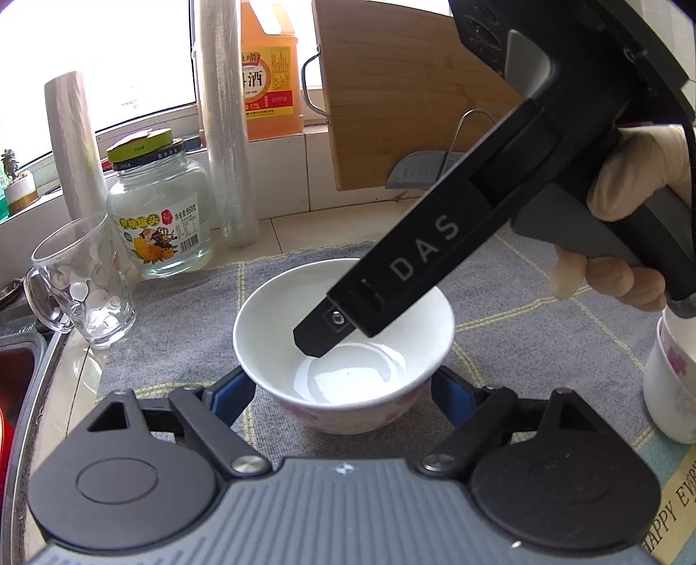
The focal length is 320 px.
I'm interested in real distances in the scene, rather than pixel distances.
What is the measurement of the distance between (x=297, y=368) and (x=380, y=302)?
108 mm

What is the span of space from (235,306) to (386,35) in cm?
35.6

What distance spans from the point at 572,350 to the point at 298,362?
8.27 inches

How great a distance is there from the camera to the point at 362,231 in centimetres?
37.9

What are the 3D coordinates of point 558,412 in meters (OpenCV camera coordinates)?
(0.061, 0.034, 0.073)

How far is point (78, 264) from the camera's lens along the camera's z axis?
183mm

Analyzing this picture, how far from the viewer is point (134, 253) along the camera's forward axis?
281 mm

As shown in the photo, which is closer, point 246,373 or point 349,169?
point 246,373

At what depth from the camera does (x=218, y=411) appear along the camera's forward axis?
0.340 feet

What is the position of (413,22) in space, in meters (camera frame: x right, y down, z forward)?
(0.090, -0.352, 0.306)

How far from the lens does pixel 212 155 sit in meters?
0.30

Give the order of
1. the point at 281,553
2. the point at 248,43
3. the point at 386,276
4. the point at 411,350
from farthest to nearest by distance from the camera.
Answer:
the point at 248,43 > the point at 411,350 > the point at 386,276 > the point at 281,553

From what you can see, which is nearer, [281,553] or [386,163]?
[281,553]

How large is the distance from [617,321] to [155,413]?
0.36 meters

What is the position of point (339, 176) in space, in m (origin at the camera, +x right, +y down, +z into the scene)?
(-0.005, -0.125, 0.334)

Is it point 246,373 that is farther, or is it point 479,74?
point 479,74

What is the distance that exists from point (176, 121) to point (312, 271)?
40.0cm

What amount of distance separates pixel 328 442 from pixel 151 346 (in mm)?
162

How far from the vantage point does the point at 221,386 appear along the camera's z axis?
113mm

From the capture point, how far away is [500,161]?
66 millimetres

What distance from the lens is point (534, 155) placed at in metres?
0.06

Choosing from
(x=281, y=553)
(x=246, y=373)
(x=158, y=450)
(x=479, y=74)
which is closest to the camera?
(x=281, y=553)

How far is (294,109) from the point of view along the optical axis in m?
0.36
